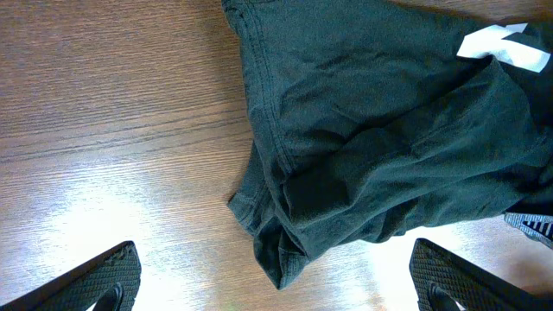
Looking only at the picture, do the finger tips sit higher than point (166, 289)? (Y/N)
Y

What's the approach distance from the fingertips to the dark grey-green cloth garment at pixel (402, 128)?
0.116 m

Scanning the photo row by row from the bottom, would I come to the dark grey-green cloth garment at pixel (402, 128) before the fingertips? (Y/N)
N

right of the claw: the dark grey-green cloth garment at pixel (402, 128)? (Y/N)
Y

